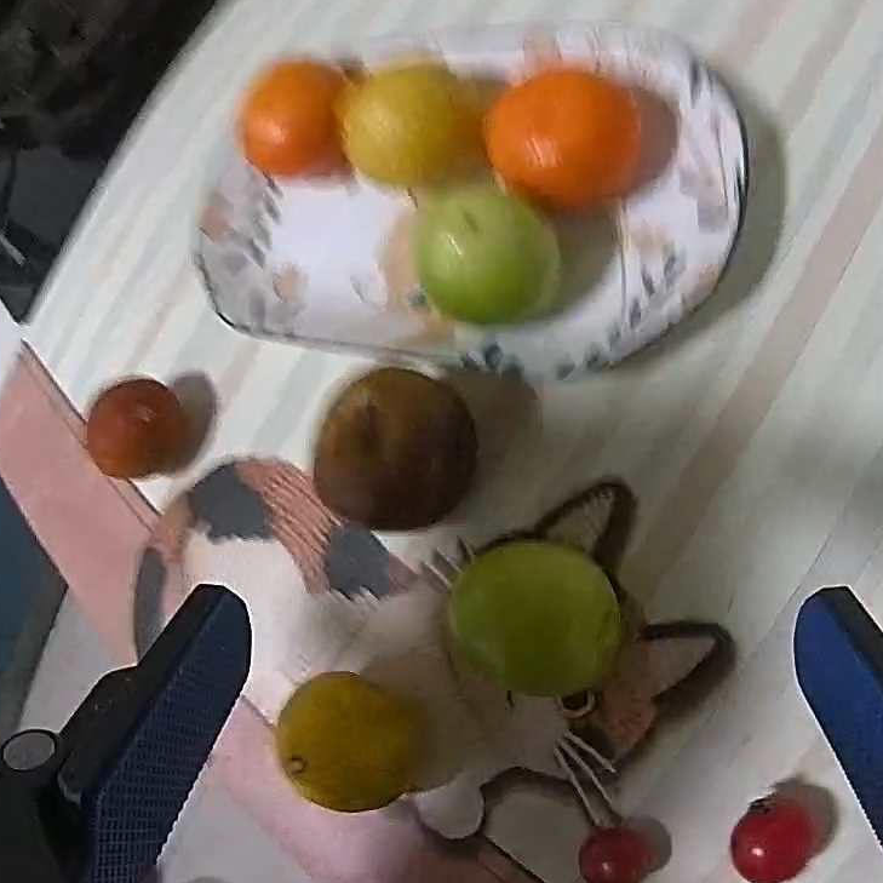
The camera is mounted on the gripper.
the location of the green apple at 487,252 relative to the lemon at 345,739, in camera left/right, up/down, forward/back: 52 millimeters right, 175 millimeters up and 12 millimeters forward
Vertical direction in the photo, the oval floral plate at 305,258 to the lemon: down.
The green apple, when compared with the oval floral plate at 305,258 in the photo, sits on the right.
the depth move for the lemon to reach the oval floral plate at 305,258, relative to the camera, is farther
